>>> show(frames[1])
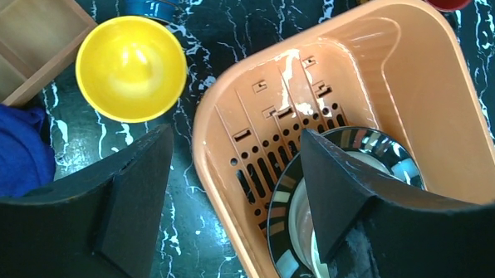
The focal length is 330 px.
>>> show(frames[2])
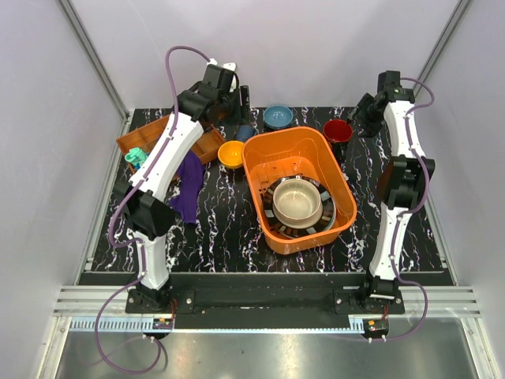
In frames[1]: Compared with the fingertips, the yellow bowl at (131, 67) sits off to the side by 12.5 centimeters left.
